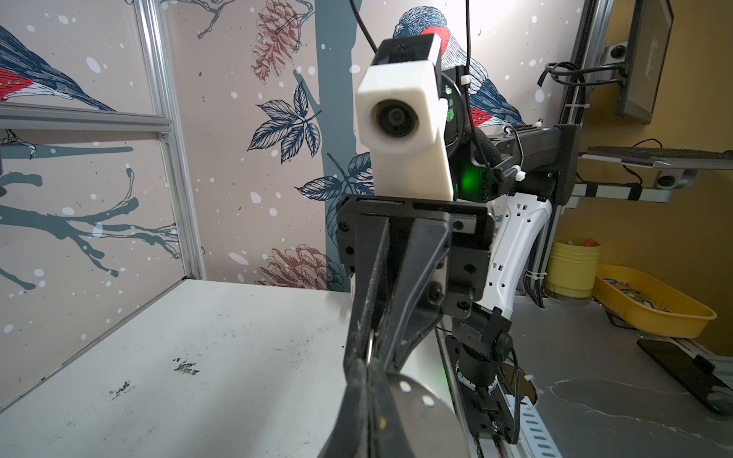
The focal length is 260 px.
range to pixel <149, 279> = 69cm
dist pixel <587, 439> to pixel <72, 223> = 98cm
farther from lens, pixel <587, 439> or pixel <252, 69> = Pixel <252, 69>
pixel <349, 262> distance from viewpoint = 20cm
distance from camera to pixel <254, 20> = 60cm
